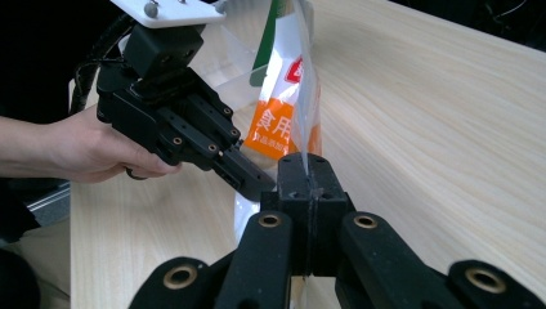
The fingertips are 0.14m off the table.
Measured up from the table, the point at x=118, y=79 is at 0.15m.
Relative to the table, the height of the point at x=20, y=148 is 0.10m.
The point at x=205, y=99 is 0.10m above the table.
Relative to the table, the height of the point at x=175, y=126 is 0.12m.
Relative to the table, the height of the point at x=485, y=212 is 0.00m.
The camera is 0.23m above the table.
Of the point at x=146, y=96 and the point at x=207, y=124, the point at x=146, y=96 is higher.
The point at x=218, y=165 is 0.09m above the table.
